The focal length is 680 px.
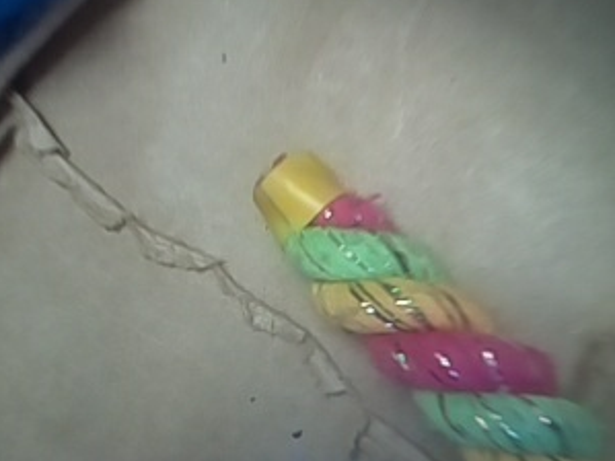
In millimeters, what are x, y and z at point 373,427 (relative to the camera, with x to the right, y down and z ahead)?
(10, 30, 103)

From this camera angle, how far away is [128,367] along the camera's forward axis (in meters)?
0.11

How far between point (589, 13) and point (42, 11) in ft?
0.28

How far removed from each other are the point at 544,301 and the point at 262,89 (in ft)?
0.18

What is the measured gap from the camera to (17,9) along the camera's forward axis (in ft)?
0.37

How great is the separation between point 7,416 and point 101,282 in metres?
0.03

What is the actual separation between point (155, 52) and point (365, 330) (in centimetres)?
5.8

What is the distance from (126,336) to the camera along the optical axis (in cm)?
11.4

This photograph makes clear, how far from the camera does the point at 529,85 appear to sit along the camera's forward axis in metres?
0.10

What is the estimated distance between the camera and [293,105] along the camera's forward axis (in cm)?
11.1

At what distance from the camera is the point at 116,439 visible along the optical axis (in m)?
0.11

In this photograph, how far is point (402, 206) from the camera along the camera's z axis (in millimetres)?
105

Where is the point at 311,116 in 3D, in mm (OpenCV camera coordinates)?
(1, -18, 110)

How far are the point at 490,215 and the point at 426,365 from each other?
27mm

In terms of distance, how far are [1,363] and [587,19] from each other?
4.35 inches

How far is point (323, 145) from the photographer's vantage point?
109mm

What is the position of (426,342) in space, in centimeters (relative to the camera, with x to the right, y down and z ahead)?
(1.6, 1.5, 8.9)

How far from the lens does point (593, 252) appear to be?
0.324ft
